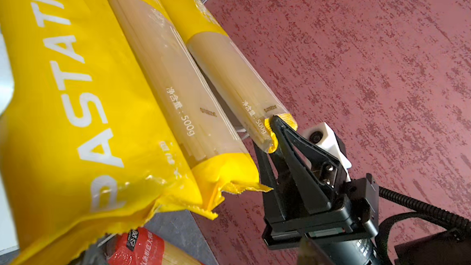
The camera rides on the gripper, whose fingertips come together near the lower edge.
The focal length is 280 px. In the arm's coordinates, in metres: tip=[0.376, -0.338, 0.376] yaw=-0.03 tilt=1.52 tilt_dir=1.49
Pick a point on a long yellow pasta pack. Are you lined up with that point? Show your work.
Long yellow pasta pack: pixel (247, 95)
Spot straight below the gripper: (184, 264)
Gap right in the picture ~ 0.061 m
Gap up in the picture ~ 0.166 m
Picture right, in the arm's axes = (cos(yaw), sin(yaw)) = (cos(-0.03), sin(-0.03)) = (1.000, -0.030)
Picture up, in the arm's axes = (-sin(yaw), cos(yaw)) = (0.030, 1.000)
Move = gap right * picture right + gap up * picture up = 0.061 * (1.000, -0.030) + 0.166 * (0.030, 1.000) = (0.066, 0.164) m
New position = tip + move = (0.376, -0.338) + (0.066, 0.164) = (0.442, -0.174) m
Distance to move = sqrt(0.066**2 + 0.164**2) = 0.177 m
Lined up (within 0.02 m)? 0.177 >= 0.02, so no
